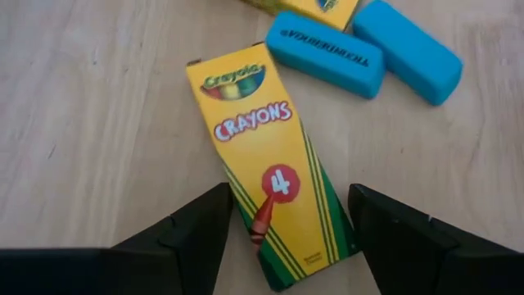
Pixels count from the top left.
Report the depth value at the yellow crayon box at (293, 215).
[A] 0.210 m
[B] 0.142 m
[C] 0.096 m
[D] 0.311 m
C
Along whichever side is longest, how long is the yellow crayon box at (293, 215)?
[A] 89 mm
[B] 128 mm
A
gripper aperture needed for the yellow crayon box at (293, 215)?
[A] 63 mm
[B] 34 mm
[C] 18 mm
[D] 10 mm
B
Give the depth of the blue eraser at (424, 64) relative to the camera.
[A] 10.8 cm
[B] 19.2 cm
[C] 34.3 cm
A
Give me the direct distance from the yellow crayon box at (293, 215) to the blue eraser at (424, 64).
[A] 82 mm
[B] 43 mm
A
